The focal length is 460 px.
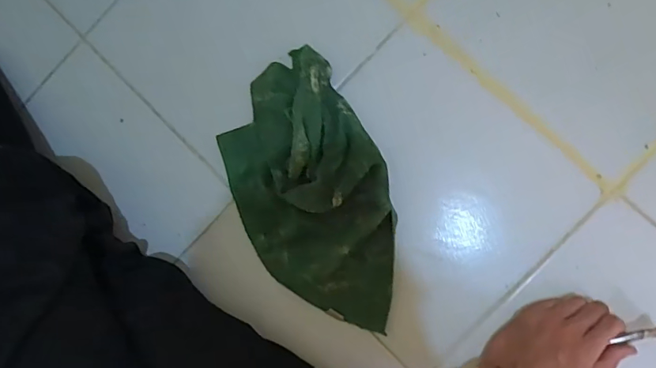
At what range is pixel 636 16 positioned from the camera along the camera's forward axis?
497 millimetres

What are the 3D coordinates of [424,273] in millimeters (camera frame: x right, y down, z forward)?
(107, 100, 518)

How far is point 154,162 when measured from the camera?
571 mm

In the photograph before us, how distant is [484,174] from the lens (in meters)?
0.524

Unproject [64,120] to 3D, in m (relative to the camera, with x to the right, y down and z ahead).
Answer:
(-0.328, -0.079, 0.576)

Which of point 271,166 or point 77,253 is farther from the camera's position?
point 271,166

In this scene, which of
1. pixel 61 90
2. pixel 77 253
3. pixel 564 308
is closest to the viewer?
pixel 77 253

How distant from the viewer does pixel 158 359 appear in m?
0.415

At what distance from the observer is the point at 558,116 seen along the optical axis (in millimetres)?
511

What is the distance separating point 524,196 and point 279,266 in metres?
0.288

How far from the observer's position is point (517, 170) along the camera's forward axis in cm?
51.6

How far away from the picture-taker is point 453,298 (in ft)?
1.679

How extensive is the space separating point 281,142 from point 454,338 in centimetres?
28.8

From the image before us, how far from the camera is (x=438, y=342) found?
19.98 inches

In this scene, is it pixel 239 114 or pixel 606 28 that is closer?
pixel 606 28

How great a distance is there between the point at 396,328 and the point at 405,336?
1.2 cm

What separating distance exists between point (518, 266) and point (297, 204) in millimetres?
250

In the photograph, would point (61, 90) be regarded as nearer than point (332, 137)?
No

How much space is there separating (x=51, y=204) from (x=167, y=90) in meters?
0.223

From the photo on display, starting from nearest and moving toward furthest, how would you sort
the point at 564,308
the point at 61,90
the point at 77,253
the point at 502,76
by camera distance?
the point at 77,253, the point at 564,308, the point at 502,76, the point at 61,90

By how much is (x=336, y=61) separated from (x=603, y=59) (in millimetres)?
367

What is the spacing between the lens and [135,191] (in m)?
0.573

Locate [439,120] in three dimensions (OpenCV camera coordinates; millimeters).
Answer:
(129, -74, 537)
